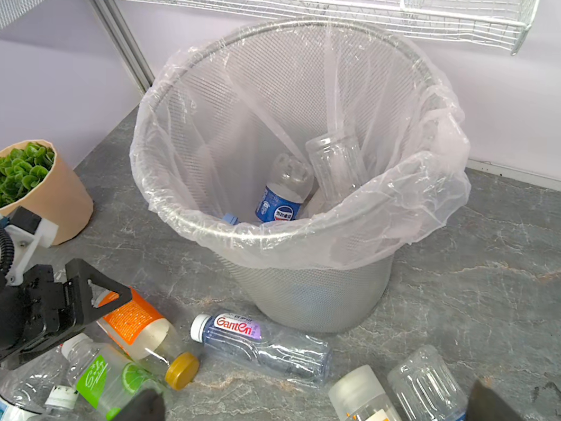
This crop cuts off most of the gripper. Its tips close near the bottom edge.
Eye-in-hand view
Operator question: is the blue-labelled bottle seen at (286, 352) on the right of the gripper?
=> no
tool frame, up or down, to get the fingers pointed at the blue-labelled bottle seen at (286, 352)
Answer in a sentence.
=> Go down.
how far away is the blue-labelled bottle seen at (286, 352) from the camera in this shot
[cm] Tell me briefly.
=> About 42.0 centimetres from the camera.
